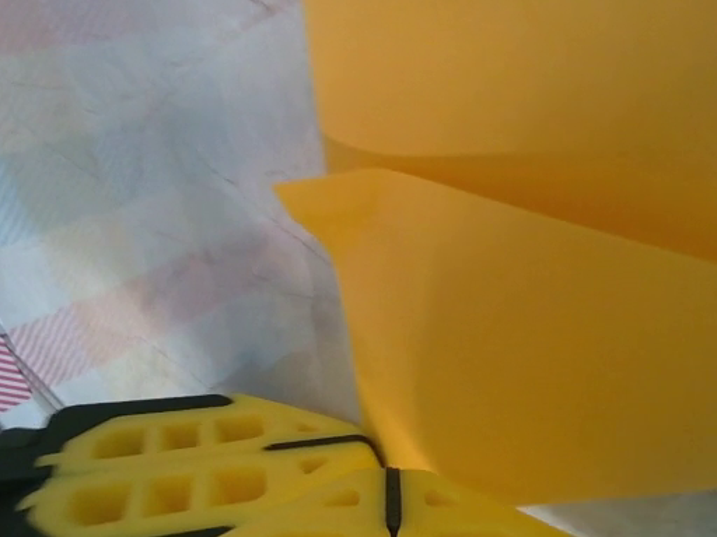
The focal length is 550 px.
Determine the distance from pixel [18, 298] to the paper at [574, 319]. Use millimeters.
430 millimetres
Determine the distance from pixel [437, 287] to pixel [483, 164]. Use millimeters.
19 millimetres
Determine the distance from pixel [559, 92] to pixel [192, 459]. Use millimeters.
94 millimetres
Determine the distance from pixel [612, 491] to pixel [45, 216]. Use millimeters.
254 millimetres
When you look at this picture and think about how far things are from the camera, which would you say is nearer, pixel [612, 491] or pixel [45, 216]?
That would be pixel [612, 491].
